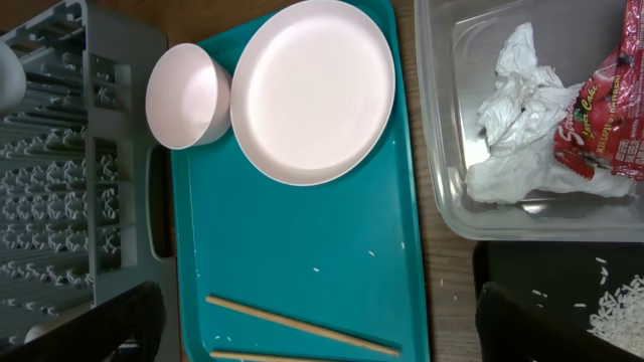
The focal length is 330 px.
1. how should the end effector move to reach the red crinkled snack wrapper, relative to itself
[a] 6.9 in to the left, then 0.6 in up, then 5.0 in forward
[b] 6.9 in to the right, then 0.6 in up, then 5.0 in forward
b
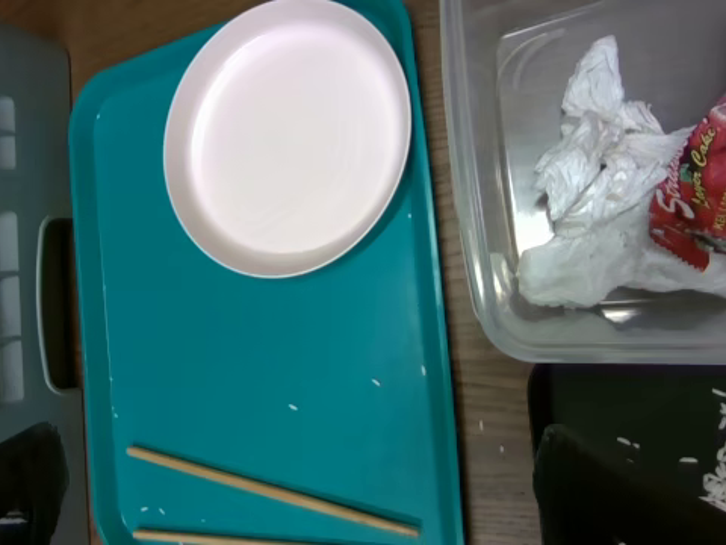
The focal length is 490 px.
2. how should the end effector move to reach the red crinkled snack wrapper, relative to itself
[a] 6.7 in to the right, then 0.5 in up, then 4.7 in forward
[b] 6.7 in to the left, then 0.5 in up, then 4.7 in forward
a
